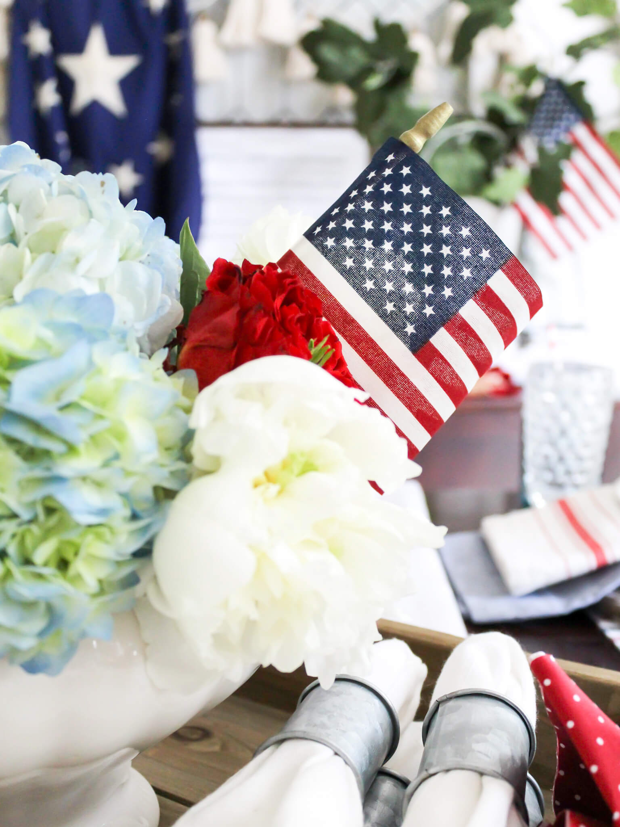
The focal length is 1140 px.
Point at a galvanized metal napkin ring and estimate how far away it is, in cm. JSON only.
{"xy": [346, 725], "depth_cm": 49.4}
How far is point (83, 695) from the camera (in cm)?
44.3
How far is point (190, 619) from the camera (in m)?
0.417
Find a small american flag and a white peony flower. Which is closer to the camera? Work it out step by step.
Small american flag: pixel (412, 289), depth ≈ 53.8 cm
White peony flower: pixel (286, 525), depth ≈ 42.1 cm
Comparison: 42.1 < 53.8
Closer to the camera: white peony flower
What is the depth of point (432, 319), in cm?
54.0
